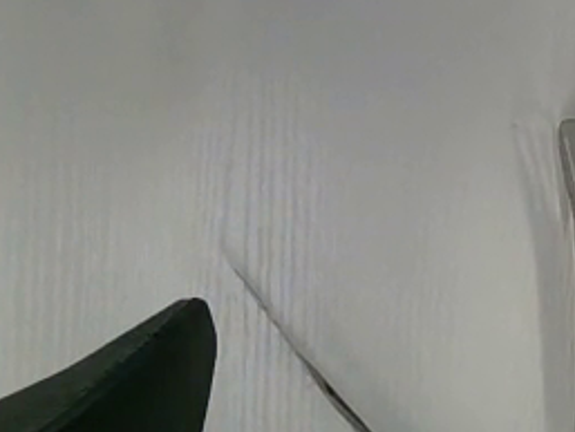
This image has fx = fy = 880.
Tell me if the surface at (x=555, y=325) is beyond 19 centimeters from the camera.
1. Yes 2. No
1. Yes
